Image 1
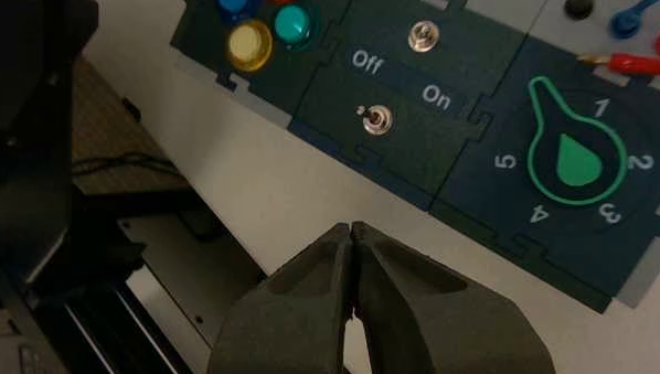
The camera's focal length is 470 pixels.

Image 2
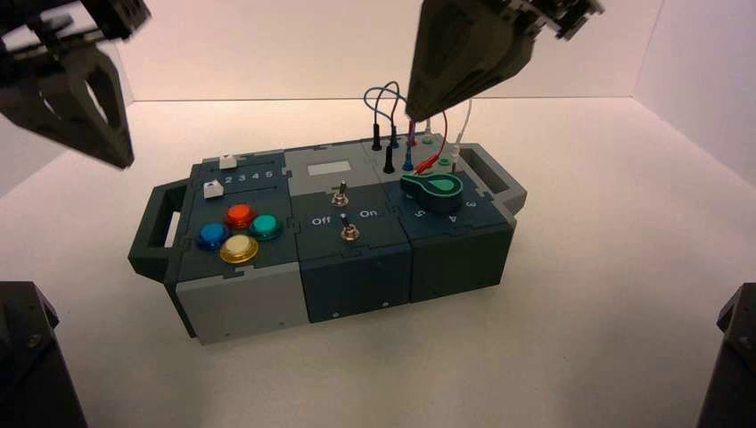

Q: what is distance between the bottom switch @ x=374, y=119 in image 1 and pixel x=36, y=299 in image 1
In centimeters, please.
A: 28.6 cm.
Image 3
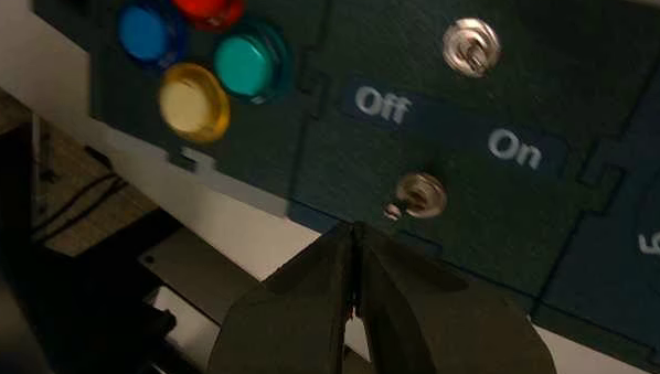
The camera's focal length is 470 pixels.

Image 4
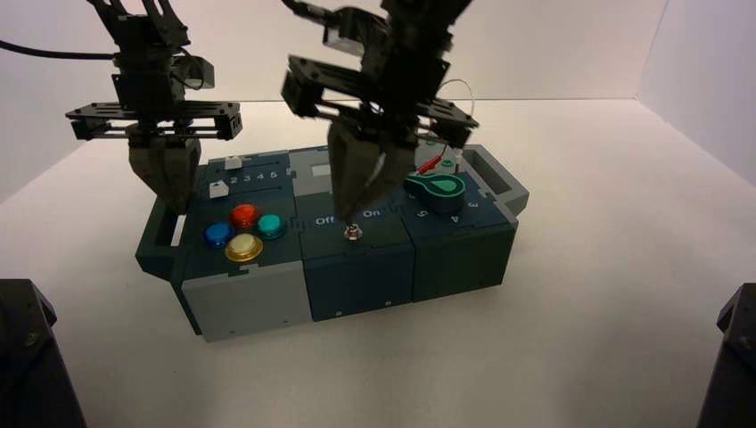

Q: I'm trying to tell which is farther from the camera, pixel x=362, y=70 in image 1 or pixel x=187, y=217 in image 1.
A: Pixel x=187, y=217 in image 1.
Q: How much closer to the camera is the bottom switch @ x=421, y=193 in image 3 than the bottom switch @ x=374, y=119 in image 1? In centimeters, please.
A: 10.4 cm.
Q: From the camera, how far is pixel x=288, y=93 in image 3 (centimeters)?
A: 17.8 cm.
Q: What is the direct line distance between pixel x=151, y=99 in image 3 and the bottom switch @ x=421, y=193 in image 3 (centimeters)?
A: 12.4 cm.
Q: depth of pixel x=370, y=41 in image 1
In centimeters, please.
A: 27.5 cm.
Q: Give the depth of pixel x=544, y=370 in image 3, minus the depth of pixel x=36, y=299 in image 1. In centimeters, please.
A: -28.1 cm.
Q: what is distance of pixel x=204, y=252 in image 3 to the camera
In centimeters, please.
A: 53.3 cm.
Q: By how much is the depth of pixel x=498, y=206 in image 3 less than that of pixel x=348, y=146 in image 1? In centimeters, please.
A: 11.9 cm.
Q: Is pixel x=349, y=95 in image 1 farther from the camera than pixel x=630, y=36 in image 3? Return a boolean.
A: True
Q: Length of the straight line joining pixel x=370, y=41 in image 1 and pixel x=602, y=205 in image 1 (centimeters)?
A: 15.2 cm.
